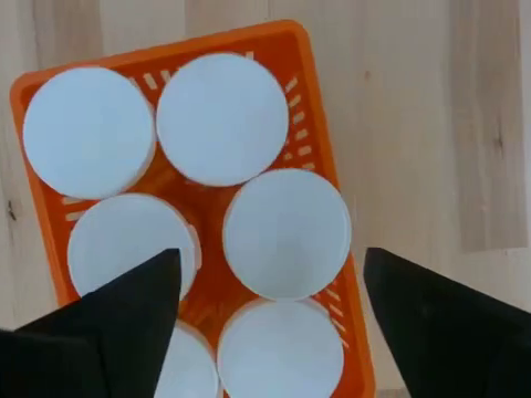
For the gripper to line up with the orange basket near (164, 50), what vertical move in the gripper's own frame is needed (cm)? Digits only. Count down as positive.
-6.3
Looking at the image, how far left or right of the fingertips is the orange basket near (164, 50) (cm)? Digits only. Count right as positive.
-4.0
How far should I advance the hand so its fingertips are level with the orange basket near (164, 50) (cm)? Digits only.
4.7
